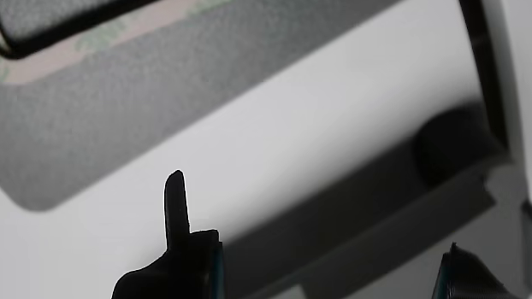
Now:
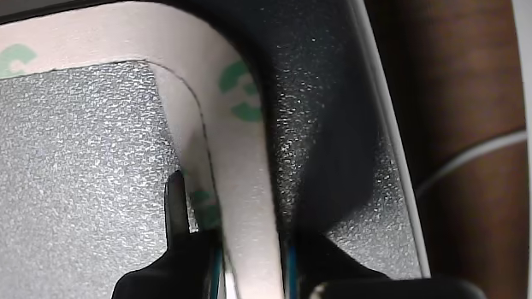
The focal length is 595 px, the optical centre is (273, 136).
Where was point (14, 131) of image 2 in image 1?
out of view
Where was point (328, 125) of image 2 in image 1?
out of view
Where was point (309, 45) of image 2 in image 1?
out of view
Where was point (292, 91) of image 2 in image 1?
out of view
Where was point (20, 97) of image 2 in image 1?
out of view
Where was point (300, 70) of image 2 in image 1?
out of view
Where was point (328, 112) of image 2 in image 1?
out of view
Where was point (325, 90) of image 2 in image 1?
out of view
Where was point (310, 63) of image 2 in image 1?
out of view
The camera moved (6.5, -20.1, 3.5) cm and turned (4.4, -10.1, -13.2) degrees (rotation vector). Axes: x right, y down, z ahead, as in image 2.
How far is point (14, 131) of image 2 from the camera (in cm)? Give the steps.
Same point in image 1: out of view, so can't triangulate
Estimated depth ≈ 11.9 cm
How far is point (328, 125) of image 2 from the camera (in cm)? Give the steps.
Same point in image 1: out of view, so can't triangulate
Estimated depth ≈ 11.8 cm
